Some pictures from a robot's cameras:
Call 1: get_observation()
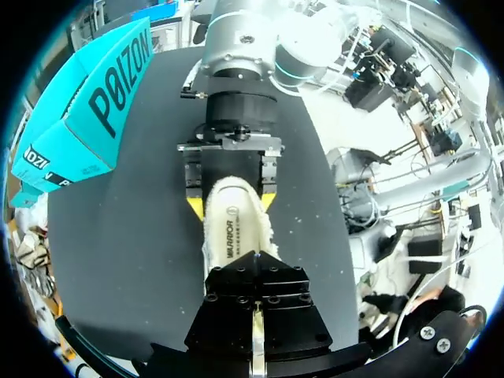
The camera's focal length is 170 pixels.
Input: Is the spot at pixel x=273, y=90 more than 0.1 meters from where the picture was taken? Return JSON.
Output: {"answer": true}
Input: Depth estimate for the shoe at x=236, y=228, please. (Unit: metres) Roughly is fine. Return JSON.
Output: {"answer_m": 0.20}
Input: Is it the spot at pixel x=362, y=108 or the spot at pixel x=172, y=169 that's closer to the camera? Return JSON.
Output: {"answer": "spot at pixel x=172, y=169"}
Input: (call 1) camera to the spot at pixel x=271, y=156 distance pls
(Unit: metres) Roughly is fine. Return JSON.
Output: {"answer_m": 0.22}
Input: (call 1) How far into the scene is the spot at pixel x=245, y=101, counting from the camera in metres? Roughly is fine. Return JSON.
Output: {"answer_m": 0.14}
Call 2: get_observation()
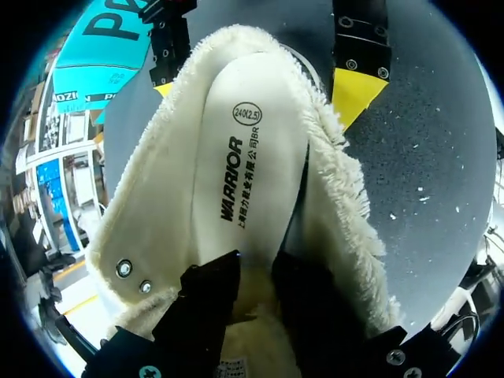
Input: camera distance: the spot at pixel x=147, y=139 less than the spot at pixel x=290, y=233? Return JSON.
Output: {"answer": true}
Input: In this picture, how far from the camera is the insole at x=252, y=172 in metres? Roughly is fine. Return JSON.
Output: {"answer_m": 0.09}
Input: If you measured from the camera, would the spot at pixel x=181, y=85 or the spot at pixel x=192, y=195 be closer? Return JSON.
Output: {"answer": "spot at pixel x=181, y=85"}
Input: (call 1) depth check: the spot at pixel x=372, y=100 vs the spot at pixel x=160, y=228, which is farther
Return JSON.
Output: {"answer": "spot at pixel x=372, y=100"}
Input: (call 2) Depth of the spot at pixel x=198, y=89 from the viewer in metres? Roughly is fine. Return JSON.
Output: {"answer_m": 0.08}
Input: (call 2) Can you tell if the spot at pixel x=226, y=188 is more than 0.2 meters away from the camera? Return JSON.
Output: {"answer": false}
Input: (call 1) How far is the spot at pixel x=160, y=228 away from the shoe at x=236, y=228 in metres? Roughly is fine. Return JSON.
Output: {"answer_m": 0.12}
